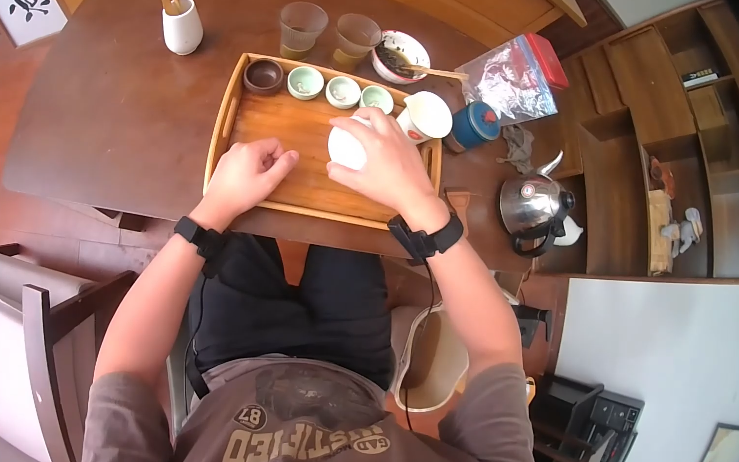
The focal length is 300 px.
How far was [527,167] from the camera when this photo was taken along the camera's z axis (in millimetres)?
636

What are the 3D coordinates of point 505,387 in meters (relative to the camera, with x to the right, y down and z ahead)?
(0.163, 0.175, 0.288)

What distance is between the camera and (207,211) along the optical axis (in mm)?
317

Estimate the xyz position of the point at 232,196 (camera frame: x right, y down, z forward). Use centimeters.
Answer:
(-16.0, -4.2, 32.9)

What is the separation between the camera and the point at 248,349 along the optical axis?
447 mm

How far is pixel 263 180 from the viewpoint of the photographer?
1.118 ft

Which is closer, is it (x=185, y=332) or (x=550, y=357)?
(x=185, y=332)

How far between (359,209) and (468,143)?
0.774 ft

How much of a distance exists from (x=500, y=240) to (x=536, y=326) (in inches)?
52.08

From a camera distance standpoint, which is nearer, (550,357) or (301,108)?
(301,108)

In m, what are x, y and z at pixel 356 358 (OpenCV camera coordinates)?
(-0.020, 0.233, 0.517)

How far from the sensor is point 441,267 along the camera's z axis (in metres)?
0.358

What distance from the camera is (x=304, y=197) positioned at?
0.455 metres

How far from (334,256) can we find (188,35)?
1.615 ft

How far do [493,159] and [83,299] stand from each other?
3.390ft

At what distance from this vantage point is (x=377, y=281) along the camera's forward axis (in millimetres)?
631

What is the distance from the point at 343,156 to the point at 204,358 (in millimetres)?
406

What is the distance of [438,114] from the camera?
1.477 feet

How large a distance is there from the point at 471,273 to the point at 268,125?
362mm

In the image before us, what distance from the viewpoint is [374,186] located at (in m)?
0.348
